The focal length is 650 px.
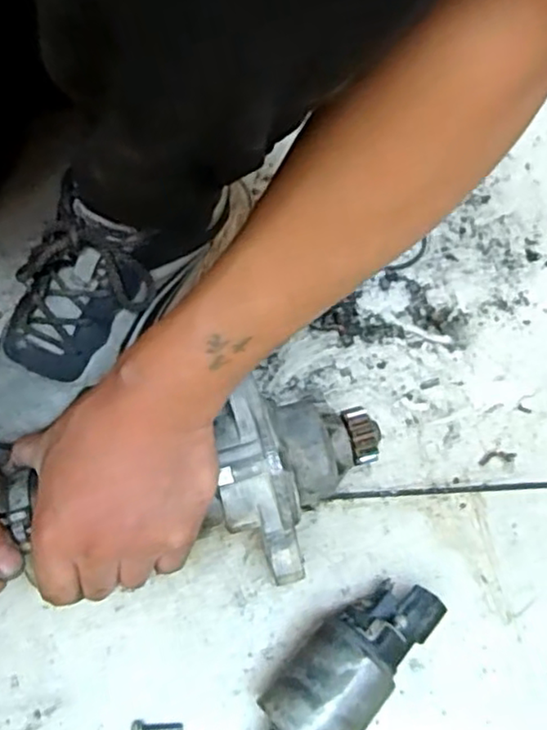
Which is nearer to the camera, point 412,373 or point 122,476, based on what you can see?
point 122,476

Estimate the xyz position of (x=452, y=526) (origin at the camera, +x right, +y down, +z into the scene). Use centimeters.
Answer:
(11.5, 10.4, 41.9)

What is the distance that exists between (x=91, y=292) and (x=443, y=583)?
0.28 m

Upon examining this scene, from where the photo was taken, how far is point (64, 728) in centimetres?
36.0

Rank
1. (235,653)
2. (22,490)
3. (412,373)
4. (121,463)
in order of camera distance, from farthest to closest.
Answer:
1. (412,373)
2. (235,653)
3. (22,490)
4. (121,463)

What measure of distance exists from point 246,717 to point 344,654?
8.1 cm

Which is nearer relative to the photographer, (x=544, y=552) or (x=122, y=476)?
(x=122, y=476)

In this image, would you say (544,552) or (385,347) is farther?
(385,347)

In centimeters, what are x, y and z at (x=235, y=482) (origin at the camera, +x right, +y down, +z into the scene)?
(-2.1, 6.4, 35.0)

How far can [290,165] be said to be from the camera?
26.8 cm

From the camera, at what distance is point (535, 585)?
0.41m

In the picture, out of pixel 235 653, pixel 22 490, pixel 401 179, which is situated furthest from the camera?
pixel 235 653

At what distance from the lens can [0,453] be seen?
1.275 feet

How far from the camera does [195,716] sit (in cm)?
36.6

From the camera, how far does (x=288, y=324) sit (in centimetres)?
30.1

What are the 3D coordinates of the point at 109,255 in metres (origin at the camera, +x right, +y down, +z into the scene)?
(-0.095, -0.064, 0.378)

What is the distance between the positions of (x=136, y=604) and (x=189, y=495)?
111mm

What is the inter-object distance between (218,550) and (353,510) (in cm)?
9.1

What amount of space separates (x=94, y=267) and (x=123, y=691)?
24.7 centimetres

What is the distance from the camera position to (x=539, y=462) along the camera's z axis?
43.8cm

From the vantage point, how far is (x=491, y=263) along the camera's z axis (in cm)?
50.4

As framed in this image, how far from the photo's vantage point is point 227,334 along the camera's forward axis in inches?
11.73

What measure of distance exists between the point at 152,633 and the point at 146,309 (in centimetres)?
19.7
